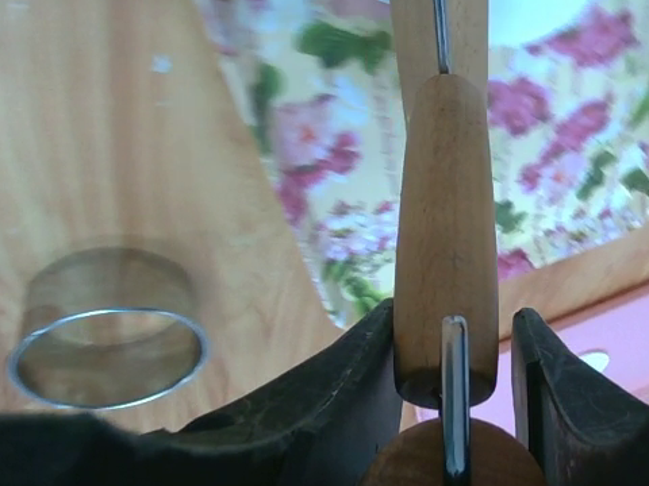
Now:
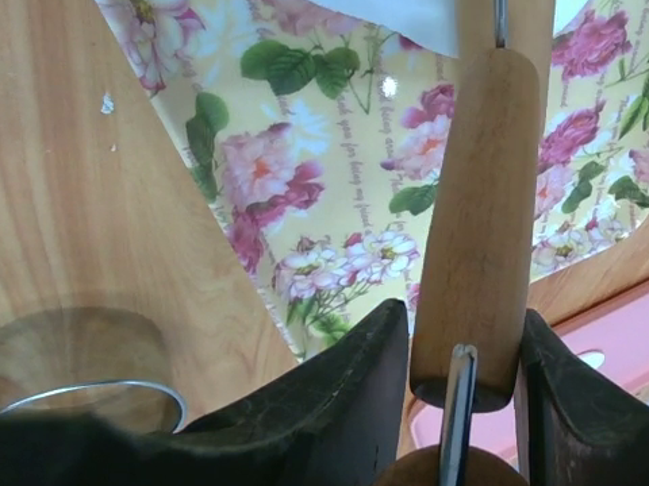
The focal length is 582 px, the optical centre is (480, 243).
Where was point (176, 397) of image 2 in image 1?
[200, 334]
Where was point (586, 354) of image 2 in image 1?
[588, 354]
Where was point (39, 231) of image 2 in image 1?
[97, 173]
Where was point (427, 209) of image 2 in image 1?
hidden
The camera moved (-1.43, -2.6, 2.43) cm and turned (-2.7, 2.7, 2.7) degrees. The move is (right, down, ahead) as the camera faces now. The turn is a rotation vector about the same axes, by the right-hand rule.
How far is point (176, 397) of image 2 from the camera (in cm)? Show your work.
In image 1: (200, 334)
Lens distortion: small
Corrected for the turn = (200, 334) rotated by (2.7, -2.7, -2.7) degrees = (172, 322)
Shift in y = 322 - 397 = -75 px
Pixels from centre = 322 - 243 = 79 px
Depth = (focal length × move down - pixels from centre × move ahead) / shift = (582 × (-2.6) - 79 × 2.43) / (-75) = (-1513.2 - 191.97) / (-75) = -1705.17 / (-75) = 22.7 cm
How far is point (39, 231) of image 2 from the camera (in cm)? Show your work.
In image 1: (97, 173)
Lens distortion: small
Corrected for the turn = (97, 173) rotated by (2.7, -2.7, -2.7) degrees = (50, 162)
Shift in y = 162 - 231 = -69 px
Pixels from centre = 162 - 243 = -81 px
Depth = (focal length × move down - pixels from centre × move ahead) / shift = (582 × (-2.6) - (-81) × 2.43) / (-69) = (-1513.2 - (-196.83)) / (-69) = -1316.37 / (-69) = 19.1 cm
